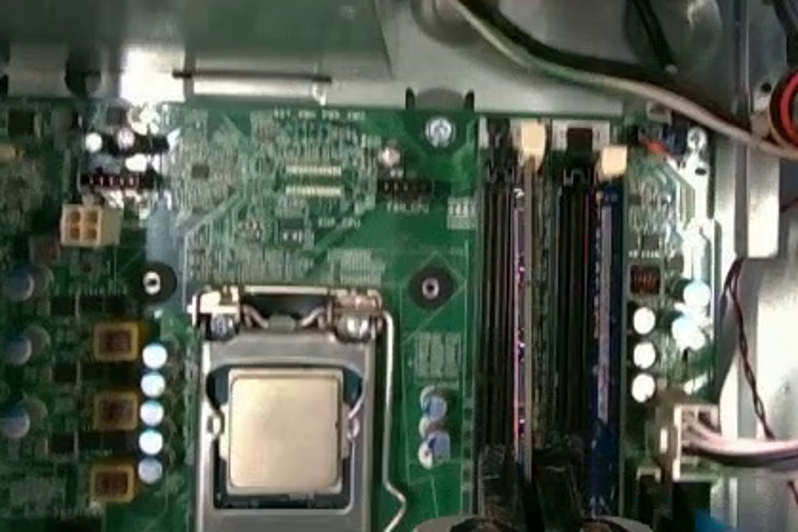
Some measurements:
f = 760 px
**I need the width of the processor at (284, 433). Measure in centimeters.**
around 3 cm

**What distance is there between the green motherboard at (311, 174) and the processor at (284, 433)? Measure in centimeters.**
around 7 cm

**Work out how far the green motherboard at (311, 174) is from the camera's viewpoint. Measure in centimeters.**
around 21 cm

